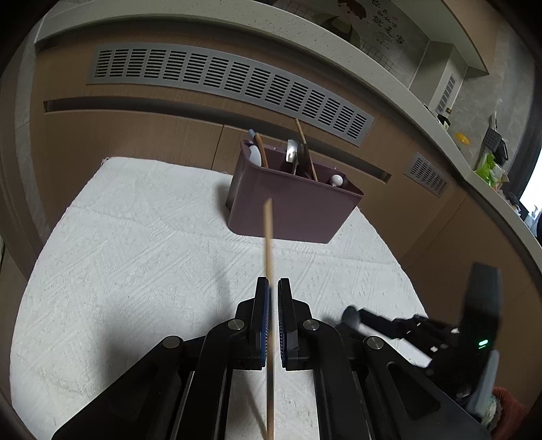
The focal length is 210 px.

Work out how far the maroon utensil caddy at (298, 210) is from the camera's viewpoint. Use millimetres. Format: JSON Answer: {"result_mm": 274}
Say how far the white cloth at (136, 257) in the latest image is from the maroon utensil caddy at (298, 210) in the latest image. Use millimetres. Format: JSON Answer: {"result_mm": 208}
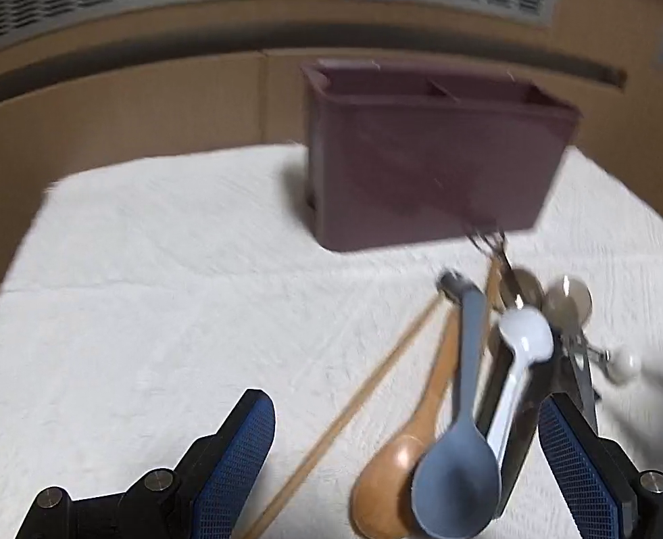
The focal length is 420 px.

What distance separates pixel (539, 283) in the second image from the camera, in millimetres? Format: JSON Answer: {"result_mm": 252}
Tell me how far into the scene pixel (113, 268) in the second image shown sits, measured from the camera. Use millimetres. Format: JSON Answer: {"result_mm": 252}
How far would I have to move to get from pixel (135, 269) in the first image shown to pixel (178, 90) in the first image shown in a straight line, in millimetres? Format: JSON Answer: {"result_mm": 291}
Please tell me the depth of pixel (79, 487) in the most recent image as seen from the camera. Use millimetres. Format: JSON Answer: {"result_mm": 144}
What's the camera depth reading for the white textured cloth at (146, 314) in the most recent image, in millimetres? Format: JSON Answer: {"result_mm": 224}
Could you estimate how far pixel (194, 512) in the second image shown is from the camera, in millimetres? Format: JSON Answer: {"result_mm": 68}
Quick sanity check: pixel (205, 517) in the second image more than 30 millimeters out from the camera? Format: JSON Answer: {"result": true}
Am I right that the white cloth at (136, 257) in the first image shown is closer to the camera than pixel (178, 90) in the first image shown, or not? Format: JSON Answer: {"result": true}
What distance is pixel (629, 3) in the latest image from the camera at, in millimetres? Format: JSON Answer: {"result_mm": 319}
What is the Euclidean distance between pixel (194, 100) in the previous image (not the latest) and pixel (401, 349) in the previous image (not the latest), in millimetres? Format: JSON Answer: {"result_mm": 509}
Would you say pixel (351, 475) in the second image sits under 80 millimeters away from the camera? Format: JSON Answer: {"result": false}
